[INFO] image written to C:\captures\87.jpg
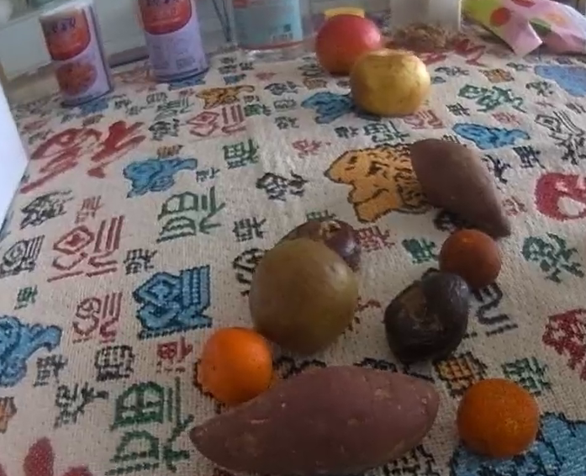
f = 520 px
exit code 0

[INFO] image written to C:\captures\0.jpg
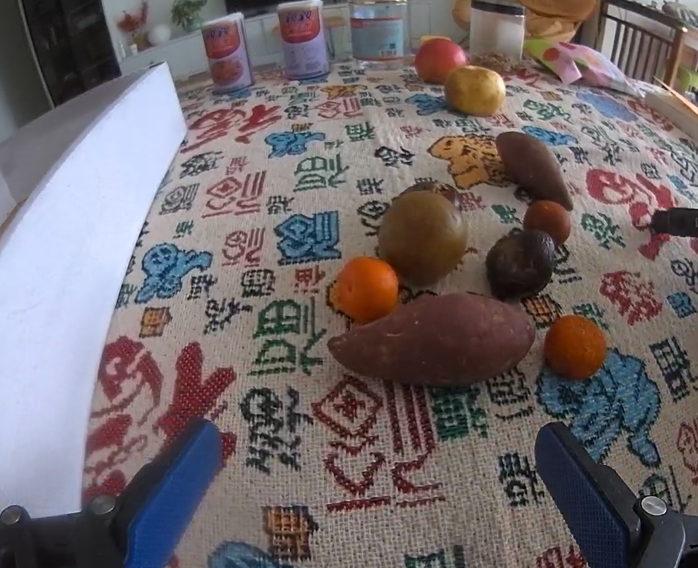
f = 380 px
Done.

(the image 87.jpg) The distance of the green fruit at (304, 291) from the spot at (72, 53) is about 46.8 centimetres.
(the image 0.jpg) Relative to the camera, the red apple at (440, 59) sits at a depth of 40.8 centimetres.
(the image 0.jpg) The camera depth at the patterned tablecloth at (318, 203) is 27.8 centimetres.
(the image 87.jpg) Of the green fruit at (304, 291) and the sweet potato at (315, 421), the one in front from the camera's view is the sweet potato.
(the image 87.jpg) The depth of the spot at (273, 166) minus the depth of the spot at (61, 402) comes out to 14.5 centimetres.
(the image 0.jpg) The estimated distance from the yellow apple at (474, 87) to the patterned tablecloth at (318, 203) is 21.5 centimetres.
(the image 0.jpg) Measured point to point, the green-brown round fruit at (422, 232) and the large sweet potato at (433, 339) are 6.1 centimetres apart.
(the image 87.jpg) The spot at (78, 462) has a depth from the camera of 20.1 centimetres.
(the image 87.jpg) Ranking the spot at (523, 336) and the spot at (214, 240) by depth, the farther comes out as the spot at (214, 240).
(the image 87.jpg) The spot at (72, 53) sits 52.8 centimetres from the camera.
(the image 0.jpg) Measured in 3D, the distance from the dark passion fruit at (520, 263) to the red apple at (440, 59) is 35.3 centimetres.
